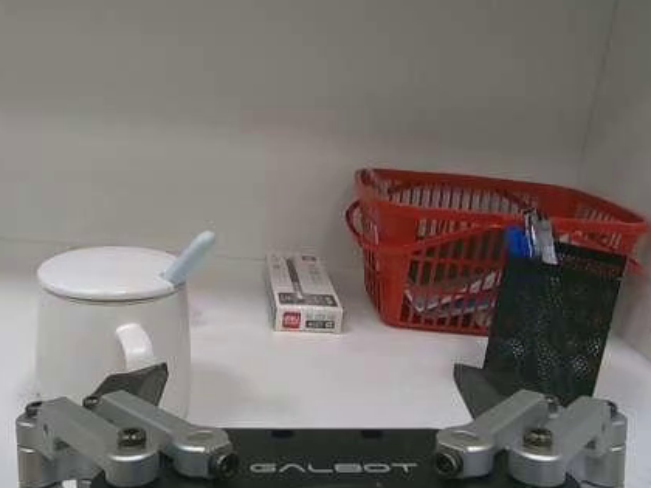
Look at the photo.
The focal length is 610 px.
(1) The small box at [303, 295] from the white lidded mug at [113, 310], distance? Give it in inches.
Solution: Around 9.3 inches.
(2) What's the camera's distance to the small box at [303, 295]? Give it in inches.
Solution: I'd say 20.4 inches.
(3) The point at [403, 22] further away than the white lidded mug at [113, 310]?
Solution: yes
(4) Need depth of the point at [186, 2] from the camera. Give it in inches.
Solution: Approximately 22.6 inches.
